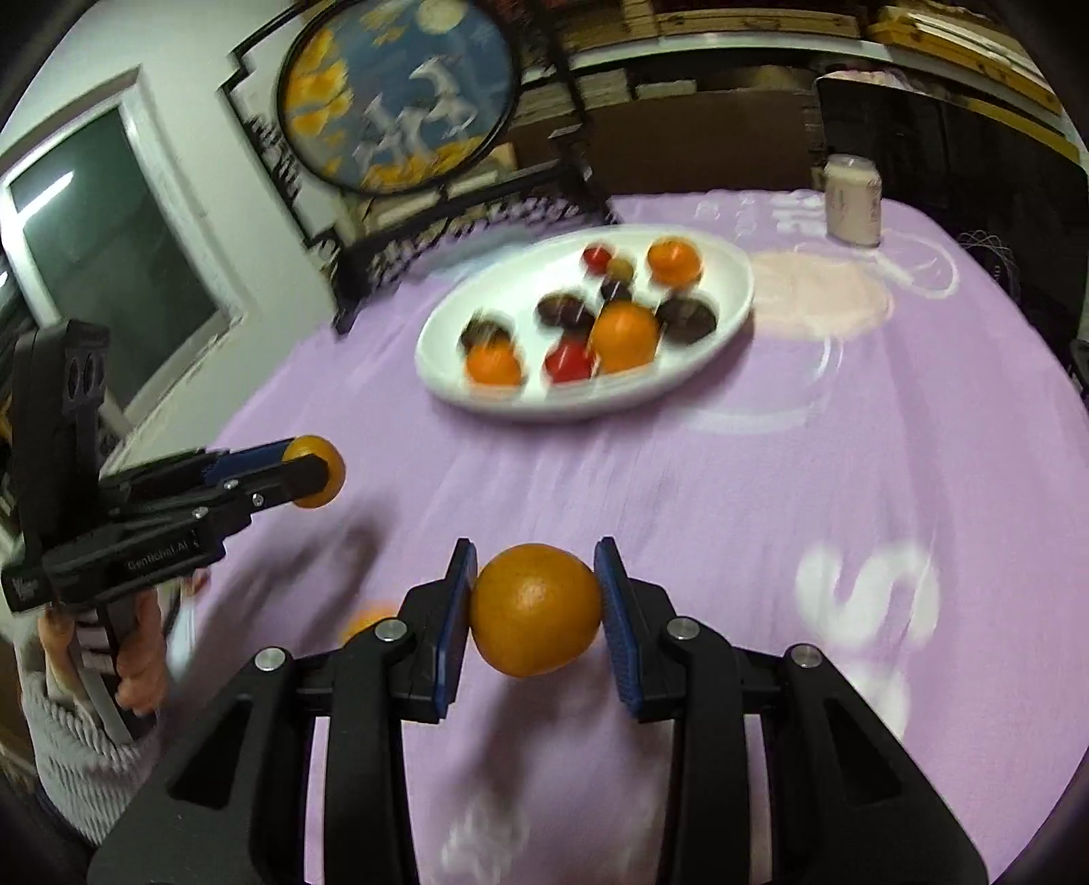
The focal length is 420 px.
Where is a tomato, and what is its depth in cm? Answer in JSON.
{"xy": [569, 361], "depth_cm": 23.9}
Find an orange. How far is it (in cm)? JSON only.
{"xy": [535, 603], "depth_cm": 9.5}
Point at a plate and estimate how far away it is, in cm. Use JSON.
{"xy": [508, 287], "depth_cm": 37.9}
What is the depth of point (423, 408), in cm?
30.7
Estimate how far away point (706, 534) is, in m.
0.17
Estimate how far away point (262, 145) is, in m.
0.35
